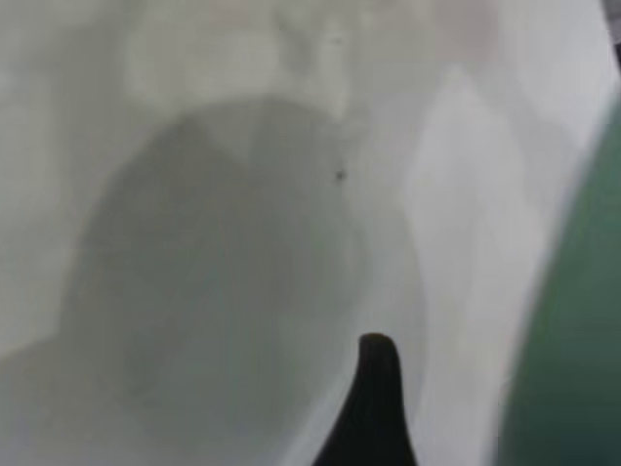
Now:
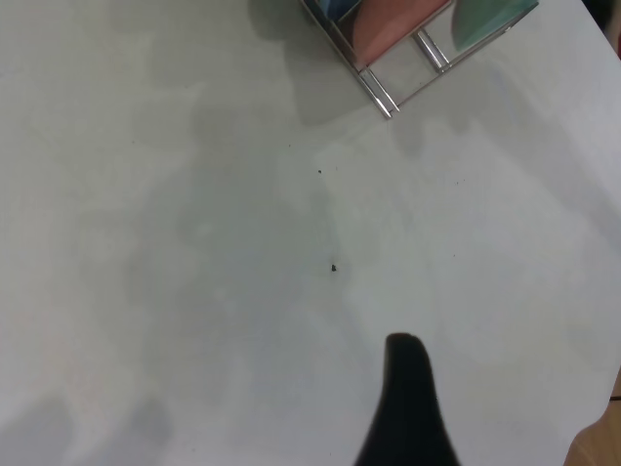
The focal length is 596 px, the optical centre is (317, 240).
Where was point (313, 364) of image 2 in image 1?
[309, 293]
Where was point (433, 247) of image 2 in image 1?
[439, 171]
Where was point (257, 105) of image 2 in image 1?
out of view
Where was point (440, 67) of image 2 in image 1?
out of view
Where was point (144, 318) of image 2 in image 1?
[98, 192]
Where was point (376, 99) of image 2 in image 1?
out of view
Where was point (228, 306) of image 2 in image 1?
[216, 197]
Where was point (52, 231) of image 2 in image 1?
out of view
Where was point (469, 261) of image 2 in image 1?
[469, 194]
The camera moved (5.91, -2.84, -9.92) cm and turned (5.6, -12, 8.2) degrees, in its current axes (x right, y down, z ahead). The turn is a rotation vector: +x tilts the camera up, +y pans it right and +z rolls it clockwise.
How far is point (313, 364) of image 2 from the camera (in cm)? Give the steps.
Same point in image 1: (309, 293)
Lens distortion: small
With the camera's turn undone = (309, 293) rotated by (-5.6, 12, -8.2) degrees = (448, 346)
Parallax in x = 448 - 313 = 135 px
Pixels from centre = 448 - 317 = 131 px
Depth = (focal length * move right - pixels from centre * move ahead) / parallax = (596 * 5.91 - 131 * (-9.92)) / 135 = (3522.36 - (-1299.52)) / 135 = 4821.88 / 135 = 35.7 cm
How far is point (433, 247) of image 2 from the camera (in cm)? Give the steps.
Same point in image 1: (439, 171)
Lens distortion: small
With the camera's turn undone = (439, 171) rotated by (-5.6, 12, -8.2) degrees = (567, 200)
Parallax in x = 567 - 433 = 134 px
Pixels from centre = 567 - 317 = 250 px
Depth = (focal length * move right - pixels from centre * move ahead) / parallax = (596 * 5.91 - 250 * (-9.92)) / 134 = (3522.36 - (-2480)) / 134 = 6002.36 / 134 = 44.8 cm
